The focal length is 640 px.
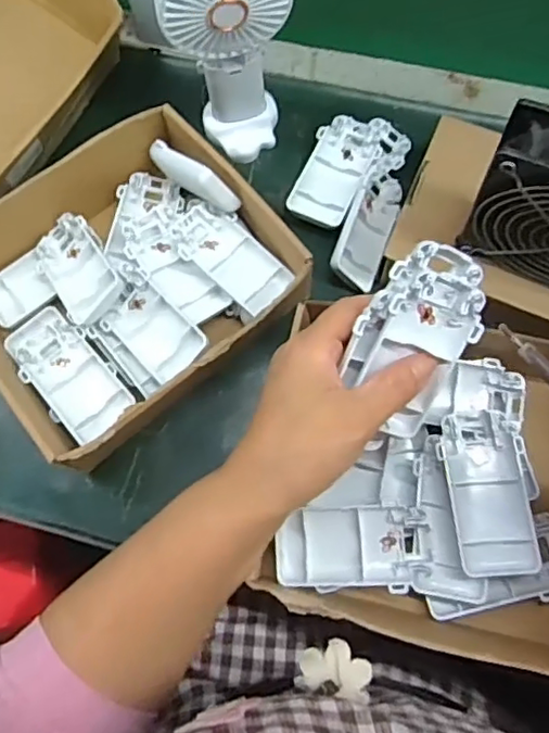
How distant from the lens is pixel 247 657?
506mm

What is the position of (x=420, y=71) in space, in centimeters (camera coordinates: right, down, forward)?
(12.7, -26.0, 52.9)

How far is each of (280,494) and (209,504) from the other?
0.040m

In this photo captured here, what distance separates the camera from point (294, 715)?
1.096ft

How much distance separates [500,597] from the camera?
42.3 cm

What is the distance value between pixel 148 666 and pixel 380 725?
126 millimetres

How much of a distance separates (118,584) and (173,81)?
438 mm

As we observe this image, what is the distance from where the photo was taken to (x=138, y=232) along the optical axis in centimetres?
47.4

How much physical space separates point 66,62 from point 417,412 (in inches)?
17.87

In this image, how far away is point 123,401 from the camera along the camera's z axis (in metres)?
0.446

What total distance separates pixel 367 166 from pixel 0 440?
0.342 m

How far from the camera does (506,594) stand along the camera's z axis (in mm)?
424

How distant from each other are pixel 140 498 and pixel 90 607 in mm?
101

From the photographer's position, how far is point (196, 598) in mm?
360

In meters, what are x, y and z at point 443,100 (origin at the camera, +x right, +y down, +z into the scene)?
(0.143, -0.230, 0.523)

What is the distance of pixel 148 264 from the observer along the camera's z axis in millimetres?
473

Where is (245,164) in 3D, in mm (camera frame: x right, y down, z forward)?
(-24, -170, 512)

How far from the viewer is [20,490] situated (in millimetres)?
467
